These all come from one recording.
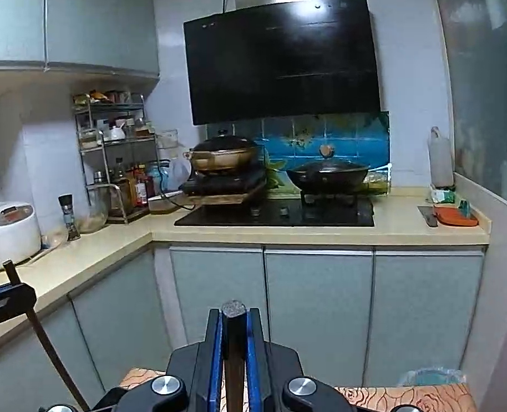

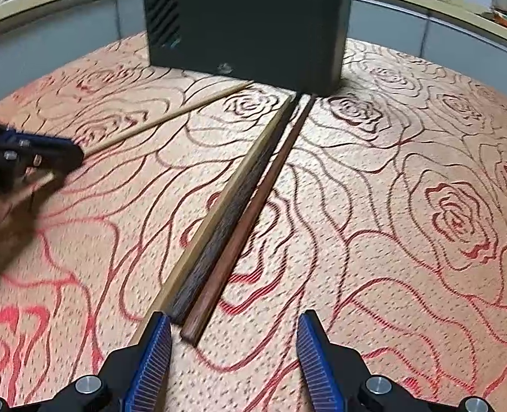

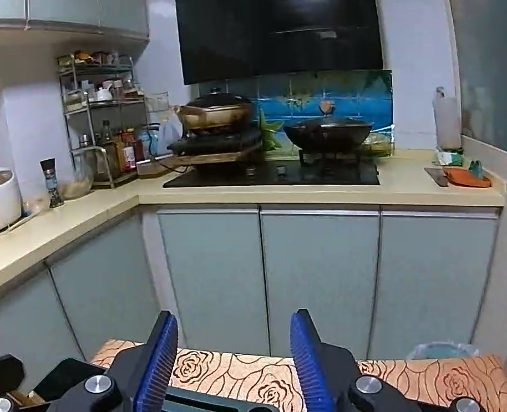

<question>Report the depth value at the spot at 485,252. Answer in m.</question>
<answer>0.86 m</answer>
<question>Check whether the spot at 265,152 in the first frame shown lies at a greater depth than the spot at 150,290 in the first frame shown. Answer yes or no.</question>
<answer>Yes</answer>
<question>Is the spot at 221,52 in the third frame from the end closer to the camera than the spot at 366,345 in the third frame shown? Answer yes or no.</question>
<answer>No</answer>
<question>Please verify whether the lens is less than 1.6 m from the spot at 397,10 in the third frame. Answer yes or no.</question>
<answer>Yes</answer>
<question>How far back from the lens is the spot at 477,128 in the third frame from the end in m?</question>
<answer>1.00 m</answer>
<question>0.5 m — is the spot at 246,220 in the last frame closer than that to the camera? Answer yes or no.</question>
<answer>No</answer>
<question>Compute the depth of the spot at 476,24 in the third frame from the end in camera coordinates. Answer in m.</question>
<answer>0.81 m</answer>
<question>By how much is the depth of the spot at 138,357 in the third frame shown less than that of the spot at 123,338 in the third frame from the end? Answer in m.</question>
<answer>0.98 m</answer>
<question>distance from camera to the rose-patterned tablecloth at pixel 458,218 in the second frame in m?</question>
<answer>0.19 m</answer>
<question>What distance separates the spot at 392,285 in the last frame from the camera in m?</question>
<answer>0.99 m</answer>
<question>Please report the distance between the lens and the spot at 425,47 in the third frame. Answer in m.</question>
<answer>1.21 m</answer>
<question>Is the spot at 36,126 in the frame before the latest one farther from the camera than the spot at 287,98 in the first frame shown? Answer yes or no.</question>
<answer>No</answer>
